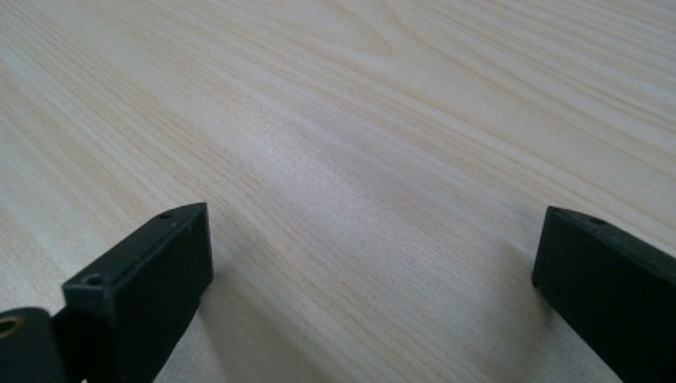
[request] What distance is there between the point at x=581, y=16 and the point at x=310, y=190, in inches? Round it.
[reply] 6 in
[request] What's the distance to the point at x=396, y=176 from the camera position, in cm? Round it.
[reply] 11 cm
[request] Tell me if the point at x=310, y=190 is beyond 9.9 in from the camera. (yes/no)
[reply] No
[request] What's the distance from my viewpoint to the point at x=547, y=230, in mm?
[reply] 80 mm
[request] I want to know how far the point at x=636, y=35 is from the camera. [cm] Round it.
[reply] 14 cm
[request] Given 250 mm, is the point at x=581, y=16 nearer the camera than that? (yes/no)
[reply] Yes
